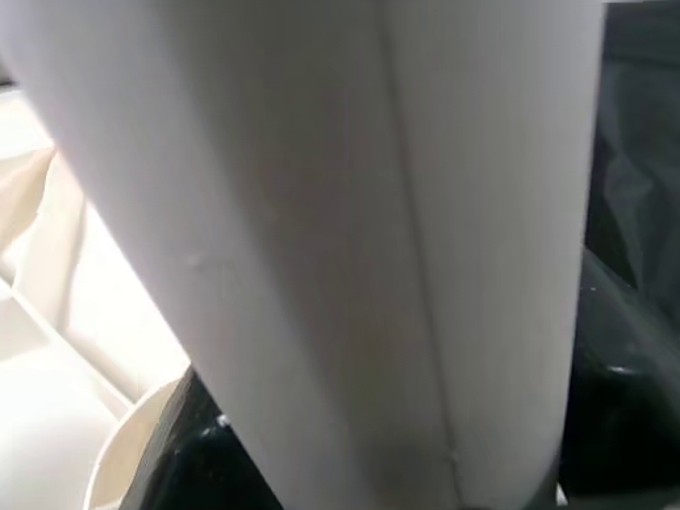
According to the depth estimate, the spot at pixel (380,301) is 0.054 meters from the camera.
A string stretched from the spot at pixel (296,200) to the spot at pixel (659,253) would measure 0.183 meters.
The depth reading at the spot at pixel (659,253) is 0.188 meters.
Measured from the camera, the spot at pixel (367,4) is 0.040 meters away.
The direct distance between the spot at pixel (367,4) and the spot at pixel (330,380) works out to 0.039 meters.
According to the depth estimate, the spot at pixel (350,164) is 0.046 meters from the camera.
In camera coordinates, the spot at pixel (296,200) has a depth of 0.048 meters.
